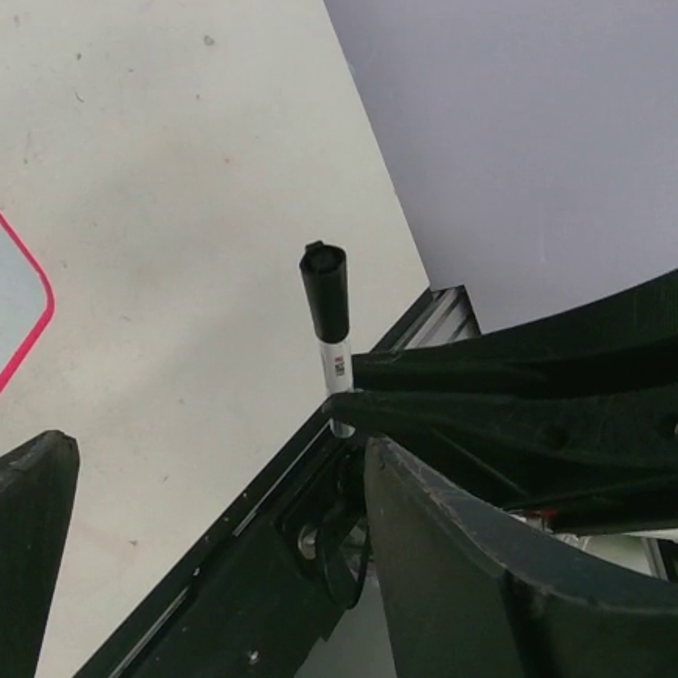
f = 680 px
Q1. From this vantage point, how far off is the marker at pixel (331, 317), in cm? No need to be exact. Don't use digits.
A1. nineteen centimetres

